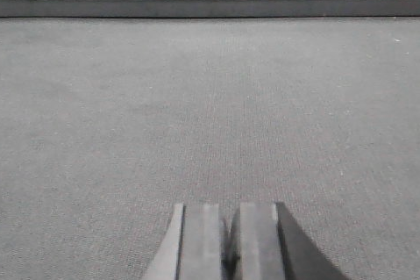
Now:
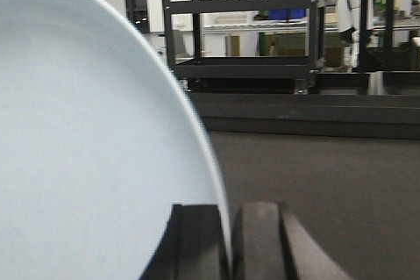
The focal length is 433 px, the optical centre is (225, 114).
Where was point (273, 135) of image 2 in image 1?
[134, 20]
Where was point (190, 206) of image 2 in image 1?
on the gripper
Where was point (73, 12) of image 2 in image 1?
out of view
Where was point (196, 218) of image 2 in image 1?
on the gripper
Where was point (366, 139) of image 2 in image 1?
[242, 19]
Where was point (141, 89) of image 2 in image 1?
out of view
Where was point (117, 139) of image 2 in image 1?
out of view
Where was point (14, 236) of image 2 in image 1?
out of view
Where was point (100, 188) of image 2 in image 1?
out of view
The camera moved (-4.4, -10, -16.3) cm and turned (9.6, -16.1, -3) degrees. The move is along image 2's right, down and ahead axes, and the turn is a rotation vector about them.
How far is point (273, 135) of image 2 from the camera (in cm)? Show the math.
Same point in image 1: (134, 20)
Lens distortion: small
Without the rotation = (134, 20) rotated by (-9.6, 16.1, 3) degrees = (261, 94)
Parallax in y = 94 - 135 = -41 px
Pixels from centre = 94 - 114 = -20 px
Depth = (focal length * move down - pixels from centre * move ahead) / parallax = (433 * (-10) - (-20) * (-16.3)) / (-41) = (-4330 - 326) / (-41) = -4656 / (-41) = 113.6 cm
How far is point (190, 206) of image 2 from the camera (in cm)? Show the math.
Same point in image 1: it moves with the camera, so can't triangulate
Estimated depth: about 10.7 cm
